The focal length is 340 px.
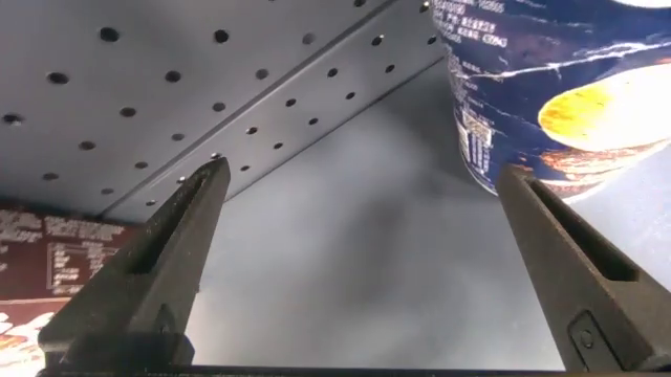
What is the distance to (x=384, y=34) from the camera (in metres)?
0.152

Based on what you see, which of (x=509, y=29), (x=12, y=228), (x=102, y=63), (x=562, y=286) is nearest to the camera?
(x=509, y=29)

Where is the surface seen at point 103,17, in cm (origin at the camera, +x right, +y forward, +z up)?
(-7.0, 10.2, 5.3)

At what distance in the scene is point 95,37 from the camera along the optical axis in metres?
0.106

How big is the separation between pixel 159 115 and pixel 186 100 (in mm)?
13

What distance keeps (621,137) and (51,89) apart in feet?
0.552

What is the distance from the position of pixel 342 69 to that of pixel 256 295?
13.4 centimetres

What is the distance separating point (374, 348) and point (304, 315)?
0.041 meters

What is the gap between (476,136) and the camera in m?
0.113

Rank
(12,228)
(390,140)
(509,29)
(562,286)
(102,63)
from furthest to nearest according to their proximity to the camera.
1. (390,140)
2. (12,228)
3. (102,63)
4. (562,286)
5. (509,29)

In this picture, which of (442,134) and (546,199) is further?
(442,134)

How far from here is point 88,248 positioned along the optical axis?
162 mm

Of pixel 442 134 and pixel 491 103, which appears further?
pixel 442 134

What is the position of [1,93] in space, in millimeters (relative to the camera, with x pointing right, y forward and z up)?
(-107, 109, 32)

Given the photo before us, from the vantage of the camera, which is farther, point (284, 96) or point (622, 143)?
point (284, 96)

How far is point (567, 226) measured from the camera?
8.9cm

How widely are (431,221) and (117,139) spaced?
148 millimetres

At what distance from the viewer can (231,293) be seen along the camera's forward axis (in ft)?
0.676

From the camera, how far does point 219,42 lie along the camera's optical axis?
0.407 ft

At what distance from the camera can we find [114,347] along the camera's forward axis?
61 millimetres

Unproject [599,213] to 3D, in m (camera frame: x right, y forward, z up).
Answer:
(0.112, 0.145, -0.009)

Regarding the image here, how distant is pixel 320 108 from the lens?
0.179m

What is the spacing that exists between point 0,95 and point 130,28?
0.048 meters
